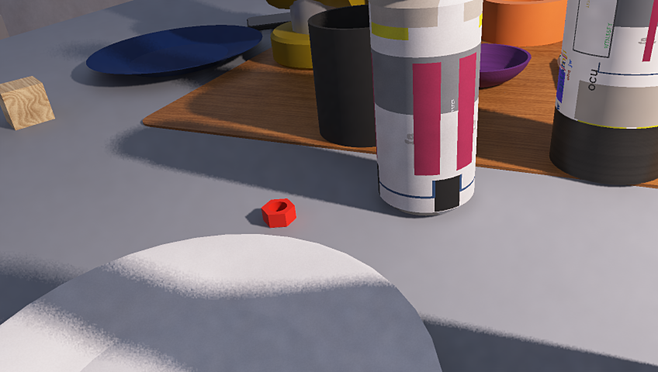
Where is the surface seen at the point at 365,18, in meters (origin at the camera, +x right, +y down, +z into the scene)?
(0.032, -0.145, 0.471)

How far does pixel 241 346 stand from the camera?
26.0cm

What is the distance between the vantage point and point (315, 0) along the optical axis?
616 mm

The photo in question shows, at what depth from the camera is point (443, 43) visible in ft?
0.95

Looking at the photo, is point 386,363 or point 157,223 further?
point 157,223

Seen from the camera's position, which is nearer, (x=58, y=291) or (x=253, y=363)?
(x=253, y=363)

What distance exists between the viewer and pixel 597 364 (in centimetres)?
23.6

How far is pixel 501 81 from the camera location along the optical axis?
518 mm

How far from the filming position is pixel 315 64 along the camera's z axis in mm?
434

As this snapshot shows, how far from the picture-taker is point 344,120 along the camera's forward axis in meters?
0.43

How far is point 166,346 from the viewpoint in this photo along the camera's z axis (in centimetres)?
26.4

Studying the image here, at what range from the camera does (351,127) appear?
435 millimetres

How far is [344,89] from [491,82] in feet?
0.56

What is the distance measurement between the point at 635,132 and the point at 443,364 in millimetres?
202

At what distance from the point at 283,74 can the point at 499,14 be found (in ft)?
0.86

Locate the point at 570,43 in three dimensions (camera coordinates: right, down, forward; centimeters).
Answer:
(15.2, -9.0, 34.4)

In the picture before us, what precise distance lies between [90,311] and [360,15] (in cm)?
32.1

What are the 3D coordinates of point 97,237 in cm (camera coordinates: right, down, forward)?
(-15.4, 3.4, 36.3)

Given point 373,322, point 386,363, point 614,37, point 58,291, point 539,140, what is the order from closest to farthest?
1. point 386,363
2. point 373,322
3. point 58,291
4. point 614,37
5. point 539,140

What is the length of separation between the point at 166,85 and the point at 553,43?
0.46 metres

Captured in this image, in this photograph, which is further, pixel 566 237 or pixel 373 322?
pixel 566 237

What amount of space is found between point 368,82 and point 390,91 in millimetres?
103

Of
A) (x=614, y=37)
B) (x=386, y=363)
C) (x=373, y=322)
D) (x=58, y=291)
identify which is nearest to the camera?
(x=386, y=363)
